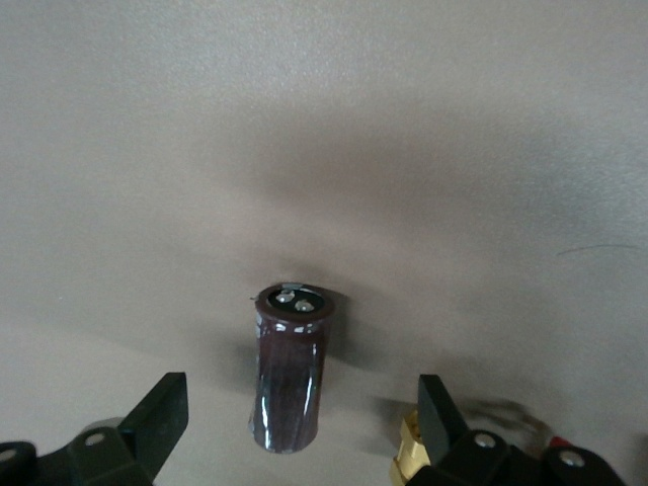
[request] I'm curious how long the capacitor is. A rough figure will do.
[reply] Around 0.07 m.
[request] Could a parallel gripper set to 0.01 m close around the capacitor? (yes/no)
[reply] No.
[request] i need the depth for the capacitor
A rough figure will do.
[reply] Around 0.14 m.
